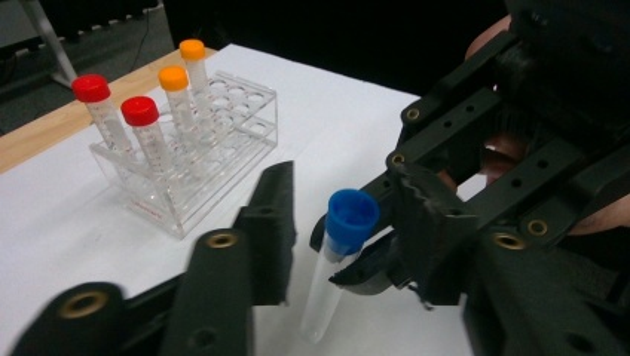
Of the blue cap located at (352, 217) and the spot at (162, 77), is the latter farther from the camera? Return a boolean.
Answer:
true
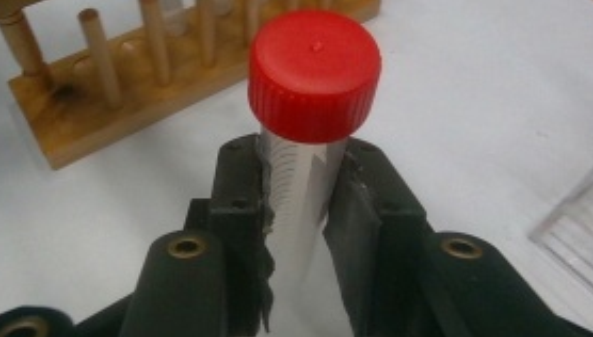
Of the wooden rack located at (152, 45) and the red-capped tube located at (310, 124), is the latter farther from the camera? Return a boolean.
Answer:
false
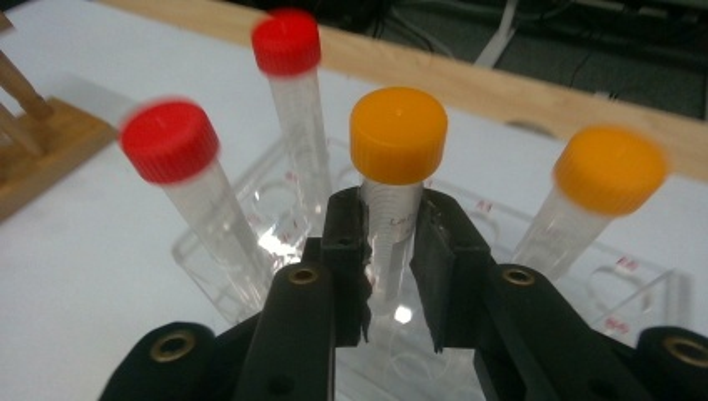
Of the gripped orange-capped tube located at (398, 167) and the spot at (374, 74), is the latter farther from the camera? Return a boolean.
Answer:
true
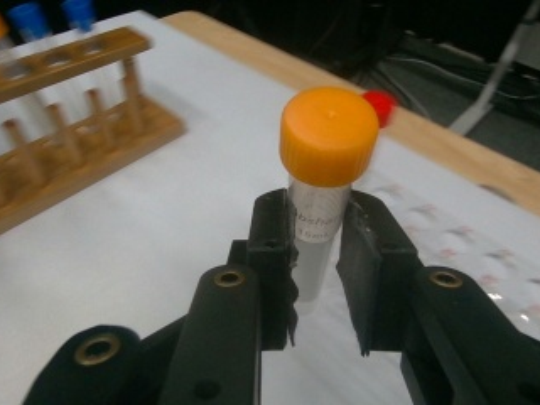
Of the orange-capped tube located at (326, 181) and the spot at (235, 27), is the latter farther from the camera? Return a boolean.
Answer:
true
